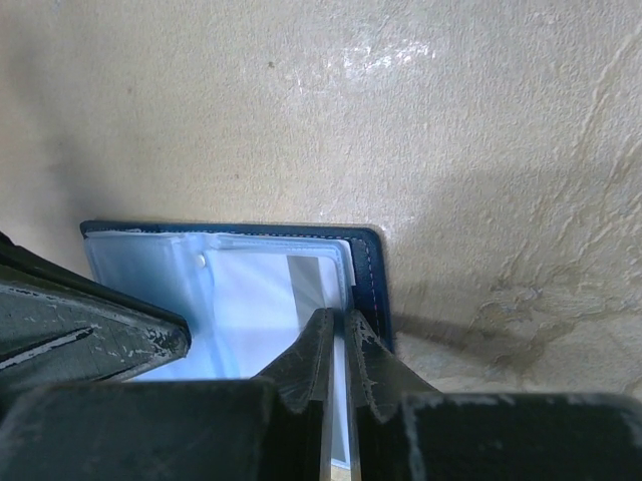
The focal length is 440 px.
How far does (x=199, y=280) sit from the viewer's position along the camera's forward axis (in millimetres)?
181

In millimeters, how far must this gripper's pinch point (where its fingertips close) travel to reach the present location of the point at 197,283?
68

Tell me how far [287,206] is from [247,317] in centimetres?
5.0

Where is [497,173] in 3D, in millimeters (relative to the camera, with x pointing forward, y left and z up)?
(112, -46, 17)

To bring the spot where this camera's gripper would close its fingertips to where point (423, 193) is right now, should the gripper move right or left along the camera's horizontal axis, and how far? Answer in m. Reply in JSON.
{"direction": "right", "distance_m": 0.023}

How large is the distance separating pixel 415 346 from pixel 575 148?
0.080 metres

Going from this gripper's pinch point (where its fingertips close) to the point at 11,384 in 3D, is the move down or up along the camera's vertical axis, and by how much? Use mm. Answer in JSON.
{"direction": "down", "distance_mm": 25}

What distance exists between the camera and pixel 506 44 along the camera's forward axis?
10.0cm

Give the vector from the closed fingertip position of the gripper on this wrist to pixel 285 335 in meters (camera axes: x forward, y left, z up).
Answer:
(0.019, 0.021, -0.008)

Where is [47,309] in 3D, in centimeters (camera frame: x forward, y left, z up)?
(16.2, 9.9, -2.5)

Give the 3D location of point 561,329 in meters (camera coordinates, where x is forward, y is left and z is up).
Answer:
(0.118, -0.068, -0.025)

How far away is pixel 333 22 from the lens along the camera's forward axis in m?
0.119

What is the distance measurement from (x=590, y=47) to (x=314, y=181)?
3.26 inches

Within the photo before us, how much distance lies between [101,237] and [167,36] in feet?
0.343

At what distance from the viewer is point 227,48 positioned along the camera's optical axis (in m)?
0.141

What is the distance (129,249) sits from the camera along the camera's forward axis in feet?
0.654

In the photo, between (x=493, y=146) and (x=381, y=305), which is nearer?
(x=493, y=146)

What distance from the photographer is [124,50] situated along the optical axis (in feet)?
0.539

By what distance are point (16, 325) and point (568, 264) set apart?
182 millimetres

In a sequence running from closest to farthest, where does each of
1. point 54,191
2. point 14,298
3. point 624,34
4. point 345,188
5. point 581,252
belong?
point 624,34
point 581,252
point 345,188
point 14,298
point 54,191

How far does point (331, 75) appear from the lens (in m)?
0.126

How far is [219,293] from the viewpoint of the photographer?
0.177m

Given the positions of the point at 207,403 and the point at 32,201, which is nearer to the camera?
the point at 207,403

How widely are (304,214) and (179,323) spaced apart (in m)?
0.075

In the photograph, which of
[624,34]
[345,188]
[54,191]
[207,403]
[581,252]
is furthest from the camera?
[54,191]

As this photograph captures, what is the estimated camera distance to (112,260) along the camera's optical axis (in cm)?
20.9

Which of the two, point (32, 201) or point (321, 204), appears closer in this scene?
point (321, 204)
